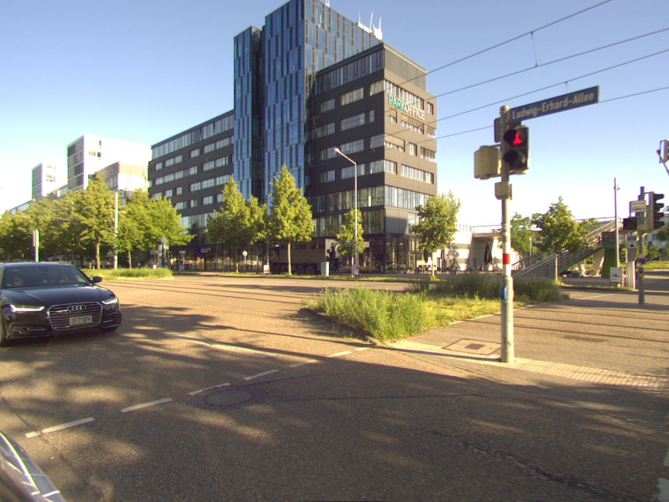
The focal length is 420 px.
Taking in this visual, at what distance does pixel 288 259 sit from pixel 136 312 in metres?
31.6

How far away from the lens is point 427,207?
31.5 metres

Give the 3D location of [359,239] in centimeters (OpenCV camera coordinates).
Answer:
(227, -97, 3760)

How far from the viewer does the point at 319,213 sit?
197ft

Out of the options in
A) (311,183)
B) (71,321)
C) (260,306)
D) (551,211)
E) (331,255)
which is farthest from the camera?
(311,183)

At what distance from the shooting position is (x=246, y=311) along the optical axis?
12.1 metres

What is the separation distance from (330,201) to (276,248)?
68.3 ft

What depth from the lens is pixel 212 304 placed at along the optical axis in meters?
14.0

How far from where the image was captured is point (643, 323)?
8.53 meters

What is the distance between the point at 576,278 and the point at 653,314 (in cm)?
3113

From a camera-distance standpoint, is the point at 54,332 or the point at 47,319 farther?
the point at 54,332

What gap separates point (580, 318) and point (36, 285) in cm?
1202

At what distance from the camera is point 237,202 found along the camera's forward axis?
164 feet

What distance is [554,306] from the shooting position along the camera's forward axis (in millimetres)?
12146

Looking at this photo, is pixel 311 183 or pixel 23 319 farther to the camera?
pixel 311 183

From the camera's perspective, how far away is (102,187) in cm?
5071

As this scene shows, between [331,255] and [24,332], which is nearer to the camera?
[24,332]

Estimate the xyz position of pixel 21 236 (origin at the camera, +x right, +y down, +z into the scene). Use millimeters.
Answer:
(-54660, -2466, 74835)

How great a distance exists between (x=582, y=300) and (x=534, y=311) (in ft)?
19.3

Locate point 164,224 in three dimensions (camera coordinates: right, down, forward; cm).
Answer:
(-2556, -397, 6366)

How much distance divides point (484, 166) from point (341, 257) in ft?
103

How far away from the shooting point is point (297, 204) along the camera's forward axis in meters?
42.5

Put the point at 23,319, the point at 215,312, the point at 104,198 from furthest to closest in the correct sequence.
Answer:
the point at 104,198 > the point at 215,312 > the point at 23,319
